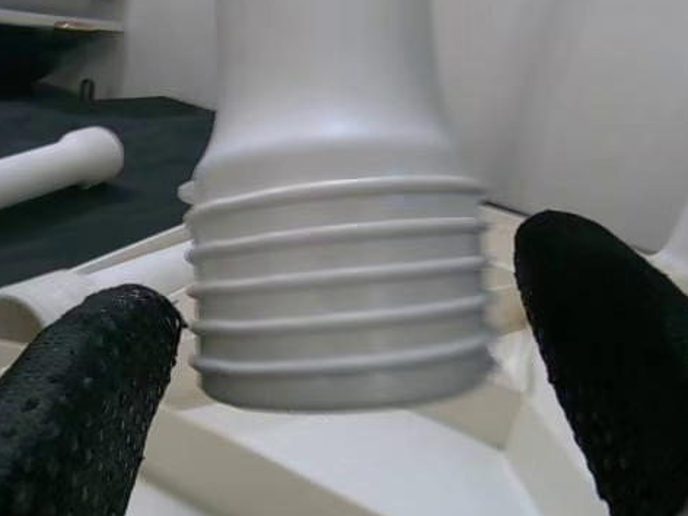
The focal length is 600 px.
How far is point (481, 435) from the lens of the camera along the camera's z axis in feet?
1.03

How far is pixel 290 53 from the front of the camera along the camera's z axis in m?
0.10

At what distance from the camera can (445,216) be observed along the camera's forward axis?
90mm

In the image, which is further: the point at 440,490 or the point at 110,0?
the point at 110,0

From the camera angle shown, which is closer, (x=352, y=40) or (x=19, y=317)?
(x=352, y=40)

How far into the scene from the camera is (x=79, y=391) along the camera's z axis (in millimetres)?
68

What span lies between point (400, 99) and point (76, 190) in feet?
1.61

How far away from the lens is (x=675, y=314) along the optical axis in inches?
2.80

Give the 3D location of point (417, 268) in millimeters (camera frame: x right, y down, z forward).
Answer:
(10, 1, 85)

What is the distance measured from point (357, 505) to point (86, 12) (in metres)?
0.97

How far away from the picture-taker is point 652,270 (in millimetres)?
81

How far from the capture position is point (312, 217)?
0.09 metres

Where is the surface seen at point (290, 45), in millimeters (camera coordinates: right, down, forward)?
(-9, -35, 95)

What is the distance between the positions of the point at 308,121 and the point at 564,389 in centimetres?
5.4

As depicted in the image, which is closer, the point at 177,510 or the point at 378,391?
the point at 378,391

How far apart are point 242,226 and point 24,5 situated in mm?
965

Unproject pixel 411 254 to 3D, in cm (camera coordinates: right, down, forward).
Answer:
(1.0, -0.1, 8.6)

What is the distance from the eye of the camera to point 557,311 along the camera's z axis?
8.8 cm

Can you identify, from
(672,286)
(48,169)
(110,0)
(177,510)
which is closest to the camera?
(672,286)

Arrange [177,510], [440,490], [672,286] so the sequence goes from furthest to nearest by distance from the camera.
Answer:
[440,490]
[177,510]
[672,286]

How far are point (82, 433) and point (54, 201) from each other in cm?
47.2

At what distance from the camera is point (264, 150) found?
90 millimetres

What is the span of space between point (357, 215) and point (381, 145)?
0.01m
